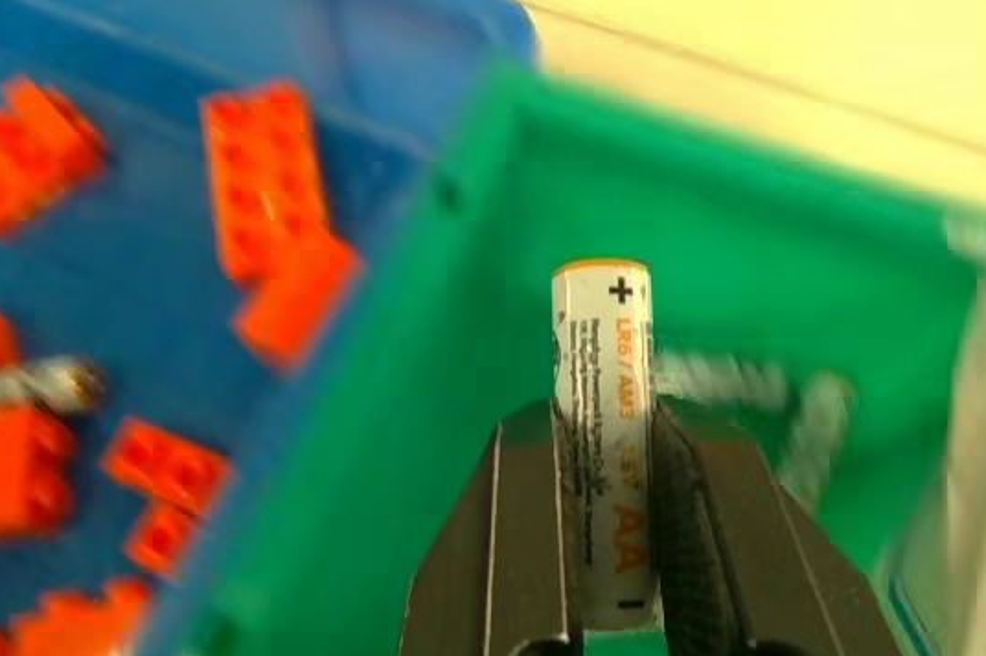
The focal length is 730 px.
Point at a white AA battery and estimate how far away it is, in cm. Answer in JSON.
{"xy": [602, 298], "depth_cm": 9.2}
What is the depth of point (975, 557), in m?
0.11
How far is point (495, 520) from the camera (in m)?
0.07
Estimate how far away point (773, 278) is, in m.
0.16
